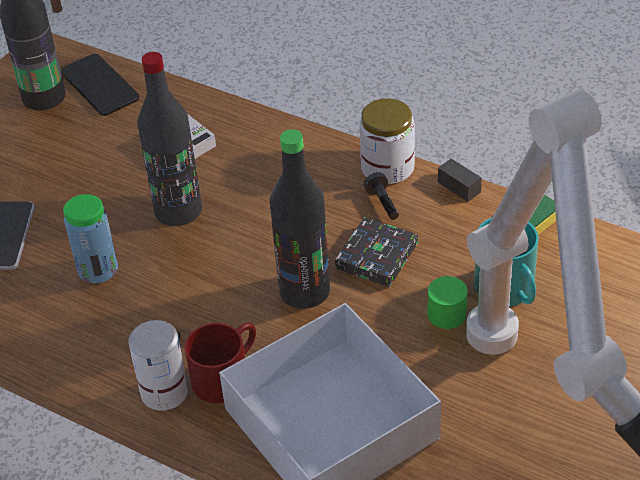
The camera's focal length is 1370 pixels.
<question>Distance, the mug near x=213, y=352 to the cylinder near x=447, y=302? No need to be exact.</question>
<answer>0.3 m.</answer>
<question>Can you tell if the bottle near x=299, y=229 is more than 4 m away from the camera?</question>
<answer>No.</answer>
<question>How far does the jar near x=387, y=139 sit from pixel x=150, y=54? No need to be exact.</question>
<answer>0.4 m.</answer>
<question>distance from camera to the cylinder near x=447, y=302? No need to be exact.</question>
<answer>1.9 m.</answer>
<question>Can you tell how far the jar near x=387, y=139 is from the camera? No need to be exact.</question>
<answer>2.1 m.</answer>
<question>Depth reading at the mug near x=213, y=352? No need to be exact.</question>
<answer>1.9 m.</answer>
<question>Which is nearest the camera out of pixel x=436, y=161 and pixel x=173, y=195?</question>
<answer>Pixel x=173, y=195.</answer>
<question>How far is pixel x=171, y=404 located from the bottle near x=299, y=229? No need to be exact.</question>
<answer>0.3 m.</answer>
